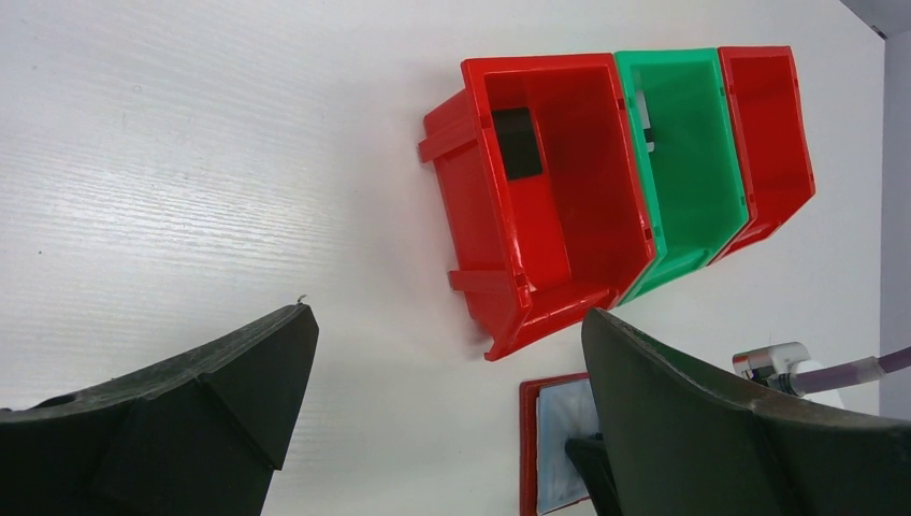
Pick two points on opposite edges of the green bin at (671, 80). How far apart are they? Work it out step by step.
True size ≈ 17.8 cm
Opposite edges: (679, 50), (685, 273)
Size in pixels = √((685 - 679)² + (273 - 50)²) = 223 px
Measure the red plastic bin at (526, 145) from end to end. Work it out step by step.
True size ≈ 17.5 cm
Opposite edges: (506, 58), (567, 324)
Size in pixels = √((567 - 506)² + (324 - 58)²) = 273 px
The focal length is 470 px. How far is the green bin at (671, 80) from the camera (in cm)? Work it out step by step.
Distance from the camera = focal length · true size / size in pixels = 470 · 17.8 / 223 = 37.5 cm
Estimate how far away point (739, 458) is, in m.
0.064
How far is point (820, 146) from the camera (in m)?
0.608
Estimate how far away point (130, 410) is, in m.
0.068
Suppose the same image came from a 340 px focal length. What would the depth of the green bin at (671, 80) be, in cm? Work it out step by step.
Distance from the camera = focal length · true size / size in pixels = 340 · 17.8 / 223 = 27.1 cm
